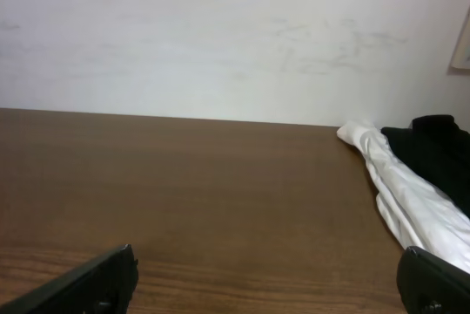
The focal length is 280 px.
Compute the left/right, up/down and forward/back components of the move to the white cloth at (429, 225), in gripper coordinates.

right by 17.9 centimetres, down by 12.8 centimetres, forward by 18.2 centimetres

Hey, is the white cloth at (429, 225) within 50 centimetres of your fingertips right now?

yep

